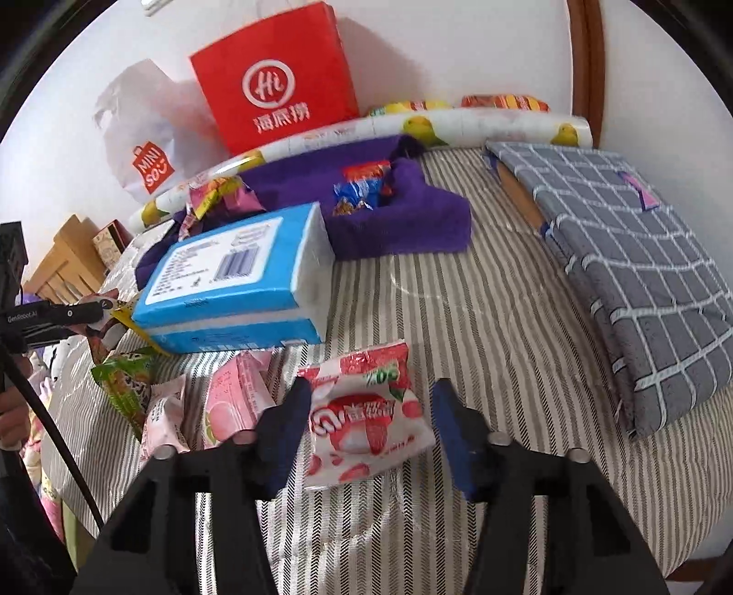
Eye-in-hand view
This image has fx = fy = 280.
> Tell me the distance from the viewpoint to the spot at pixel x=303, y=96. Report lengths in cm. A rough figure will do. Spell it out.
thirty-two centimetres
> Tell me the distance from the viewpoint to the spot at pixel x=594, y=260. Report lengths in cm. A rough figure will do. Spell it out.
fourteen centimetres
> Tell me the distance from the viewpoint to the spot at pixel x=222, y=113. Report lengths in cm. A rough figure will do. Spell it out.
thirty-three centimetres
> Tell me the distance from the viewpoint to the spot at pixel x=185, y=280. Report lengths in cm. A rough figure will do. Spell it out.
seventeen centimetres
> Tell me the distance from the viewpoint to the spot at pixel x=466, y=175. Report lengths in cm. A rough figure will do. Spell it out.
thirty centimetres
> Tell me the distance from the viewpoint to the spot at pixel x=426, y=126. Report lengths in cm. A rough figure will do. Spell it out.
thirty-two centimetres
> what depth is the spot at pixel x=203, y=385 at
Report lengths in cm. A rough figure will do. Spell it out.
eighteen centimetres
